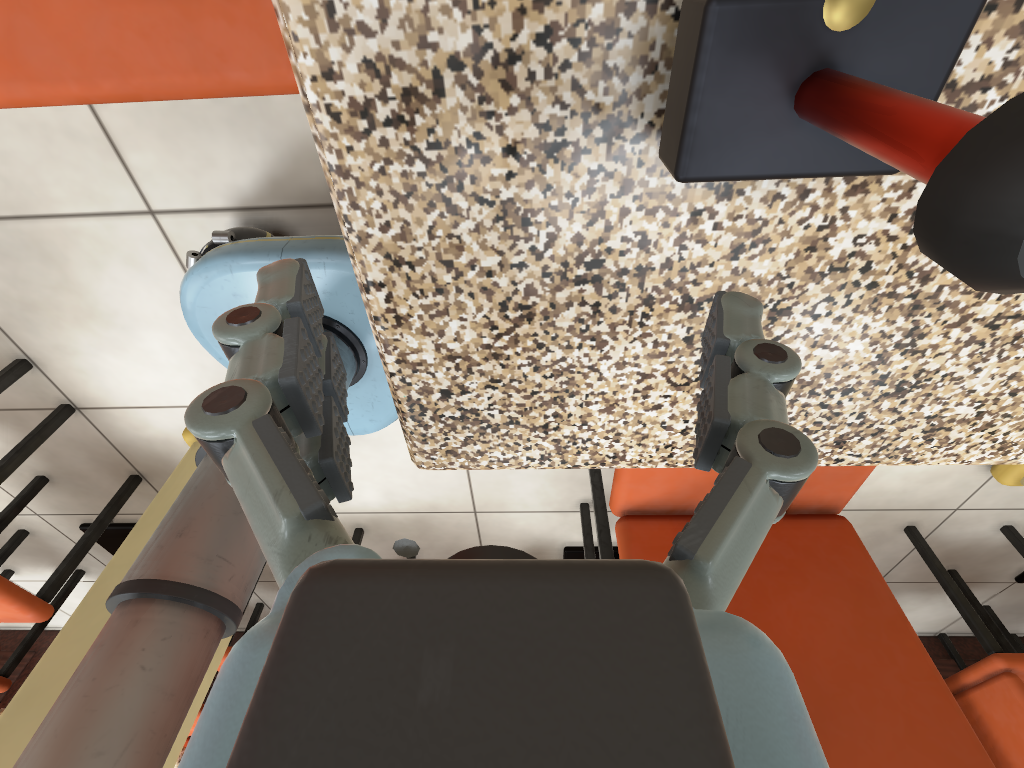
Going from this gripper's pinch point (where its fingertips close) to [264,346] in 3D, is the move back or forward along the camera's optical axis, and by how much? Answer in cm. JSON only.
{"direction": "back", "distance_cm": 4.4}

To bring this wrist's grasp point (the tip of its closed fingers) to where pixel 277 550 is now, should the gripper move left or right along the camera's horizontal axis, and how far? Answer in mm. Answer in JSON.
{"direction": "left", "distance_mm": 37}

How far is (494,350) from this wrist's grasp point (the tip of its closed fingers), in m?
0.168

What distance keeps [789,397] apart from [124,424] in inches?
73.37

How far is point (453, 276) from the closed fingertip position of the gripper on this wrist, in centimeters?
14.2

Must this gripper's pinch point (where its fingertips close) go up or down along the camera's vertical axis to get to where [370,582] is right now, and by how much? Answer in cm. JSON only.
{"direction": "down", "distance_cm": 3.6}

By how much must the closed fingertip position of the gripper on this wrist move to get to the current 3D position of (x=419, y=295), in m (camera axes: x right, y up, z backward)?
(-0.059, 0.034, -0.140)

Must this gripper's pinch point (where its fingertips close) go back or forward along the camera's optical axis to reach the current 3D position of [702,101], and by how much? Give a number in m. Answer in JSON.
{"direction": "forward", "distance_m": 0.021}

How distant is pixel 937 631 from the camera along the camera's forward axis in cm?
245.7

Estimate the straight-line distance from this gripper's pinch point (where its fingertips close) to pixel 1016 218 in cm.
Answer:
11.0

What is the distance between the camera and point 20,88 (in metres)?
0.424

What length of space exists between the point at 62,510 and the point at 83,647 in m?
1.248

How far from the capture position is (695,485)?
806mm

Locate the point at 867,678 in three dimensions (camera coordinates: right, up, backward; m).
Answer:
(0.502, -0.416, -0.645)

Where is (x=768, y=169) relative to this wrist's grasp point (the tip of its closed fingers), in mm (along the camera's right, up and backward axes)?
(100, 64, -36)

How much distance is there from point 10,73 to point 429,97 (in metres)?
0.487

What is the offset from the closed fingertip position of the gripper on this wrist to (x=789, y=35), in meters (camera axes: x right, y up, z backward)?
(0.091, 0.095, -0.008)

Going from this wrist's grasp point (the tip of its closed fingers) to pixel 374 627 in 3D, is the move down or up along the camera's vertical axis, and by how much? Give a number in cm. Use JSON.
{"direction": "down", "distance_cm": 3.8}

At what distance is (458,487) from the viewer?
1.675m

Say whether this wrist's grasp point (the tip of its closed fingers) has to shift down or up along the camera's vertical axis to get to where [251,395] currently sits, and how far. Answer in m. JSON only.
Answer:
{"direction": "down", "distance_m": 0.023}
